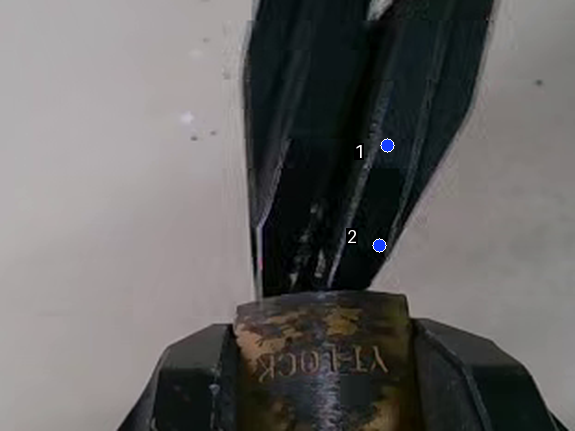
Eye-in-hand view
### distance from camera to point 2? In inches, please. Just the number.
3.8

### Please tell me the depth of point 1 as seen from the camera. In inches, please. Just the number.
3.7

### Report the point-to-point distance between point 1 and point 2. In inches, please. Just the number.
0.5

